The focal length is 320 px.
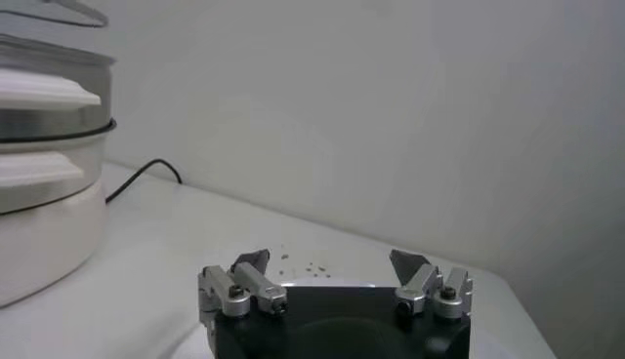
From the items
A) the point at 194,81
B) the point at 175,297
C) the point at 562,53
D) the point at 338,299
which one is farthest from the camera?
the point at 194,81

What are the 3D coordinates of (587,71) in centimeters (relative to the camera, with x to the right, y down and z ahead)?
(38.7, -15.9, 45.8)

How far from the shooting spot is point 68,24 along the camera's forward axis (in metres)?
0.664

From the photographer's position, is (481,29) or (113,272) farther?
(481,29)

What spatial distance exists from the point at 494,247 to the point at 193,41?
652mm

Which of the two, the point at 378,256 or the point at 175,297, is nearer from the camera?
the point at 175,297

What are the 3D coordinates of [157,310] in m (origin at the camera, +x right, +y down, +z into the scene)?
(-0.153, 0.123, 0.310)

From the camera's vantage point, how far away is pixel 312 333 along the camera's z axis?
132mm

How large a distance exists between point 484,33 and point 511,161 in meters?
0.199

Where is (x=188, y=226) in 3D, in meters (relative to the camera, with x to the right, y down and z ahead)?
(-0.193, 0.066, 0.489)

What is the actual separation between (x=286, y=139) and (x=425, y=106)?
245 mm

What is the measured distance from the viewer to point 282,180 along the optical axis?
0.610 metres

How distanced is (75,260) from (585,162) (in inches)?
26.69

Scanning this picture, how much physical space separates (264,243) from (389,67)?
0.343 m

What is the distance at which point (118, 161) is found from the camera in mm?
700

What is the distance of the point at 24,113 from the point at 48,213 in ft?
0.301

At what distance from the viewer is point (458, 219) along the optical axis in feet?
1.793

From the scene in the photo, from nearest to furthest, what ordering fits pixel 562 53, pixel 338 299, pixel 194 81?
pixel 338 299 → pixel 562 53 → pixel 194 81

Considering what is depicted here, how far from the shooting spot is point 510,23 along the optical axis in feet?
1.542

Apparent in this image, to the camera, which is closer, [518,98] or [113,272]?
[113,272]

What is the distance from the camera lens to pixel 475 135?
1.683 feet

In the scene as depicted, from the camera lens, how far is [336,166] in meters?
0.580

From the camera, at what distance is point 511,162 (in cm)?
50.8
